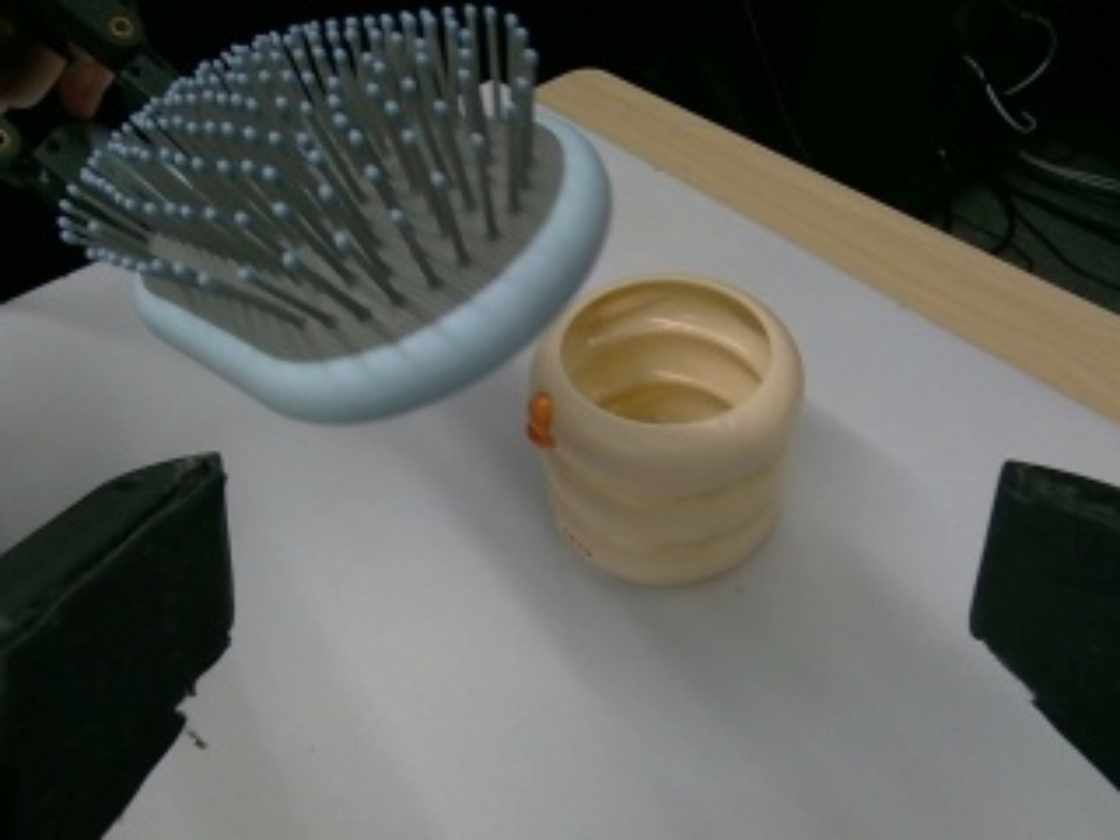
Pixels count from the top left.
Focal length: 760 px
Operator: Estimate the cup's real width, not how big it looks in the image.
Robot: Around 9.5 cm across.
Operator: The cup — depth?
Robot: It's about 25.7 cm away.
